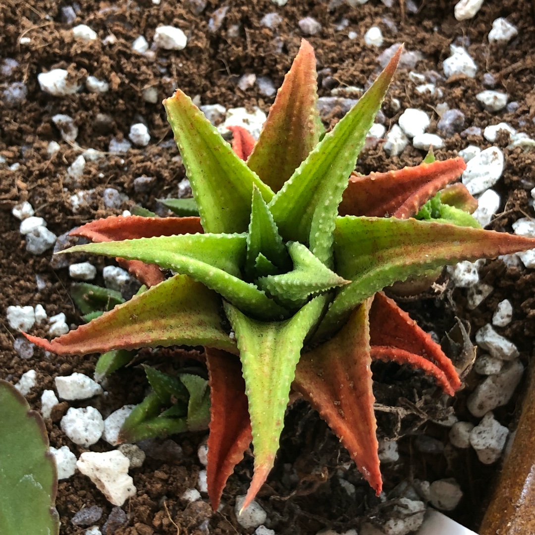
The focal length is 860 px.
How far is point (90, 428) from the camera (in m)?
0.155
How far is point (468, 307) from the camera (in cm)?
16.3
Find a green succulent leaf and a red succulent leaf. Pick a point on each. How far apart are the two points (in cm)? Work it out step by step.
Green succulent leaf: at (328, 175), depth ≈ 11.8 cm
Red succulent leaf: at (346, 391), depth ≈ 11.8 cm
Offset across the image ≈ 3.0 cm
Depth offset = 11.8 − 11.8 = 0.0 cm
Straight-line distance = √(offset across the image² + depth offset²) = √(3.0² + 0.0²) = 3.0 cm
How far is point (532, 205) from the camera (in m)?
0.165
